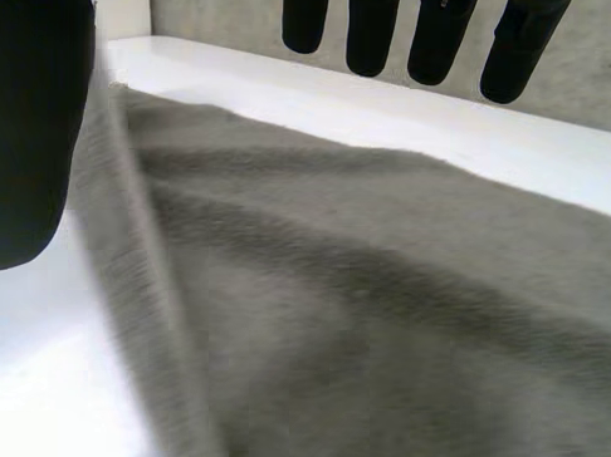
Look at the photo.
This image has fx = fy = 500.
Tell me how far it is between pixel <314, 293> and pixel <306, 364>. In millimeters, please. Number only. 54
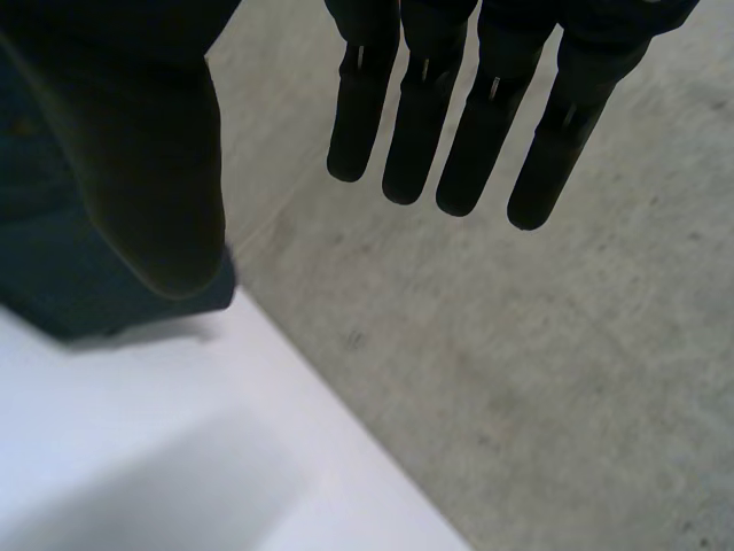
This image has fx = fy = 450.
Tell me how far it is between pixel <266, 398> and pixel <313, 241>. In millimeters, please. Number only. 234
